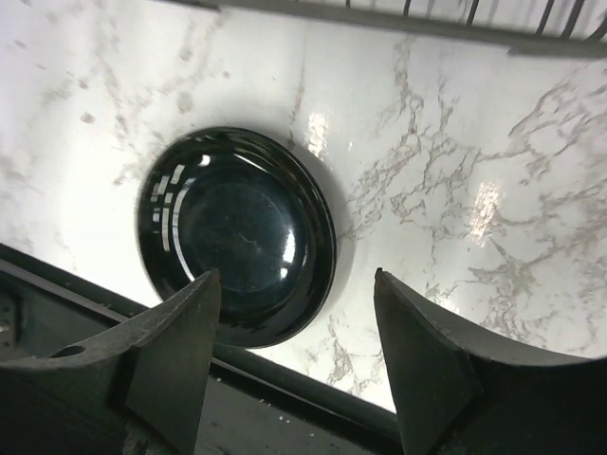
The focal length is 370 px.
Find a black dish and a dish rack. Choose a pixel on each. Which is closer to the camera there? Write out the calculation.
Black dish: pixel (230, 204), depth ~ 25.2 cm
Dish rack: pixel (567, 28), depth ~ 17.6 cm
Comparison: 17.6 < 25.2
Answer: dish rack
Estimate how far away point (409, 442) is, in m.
0.10
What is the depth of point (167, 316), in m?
0.10
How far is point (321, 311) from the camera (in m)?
0.25
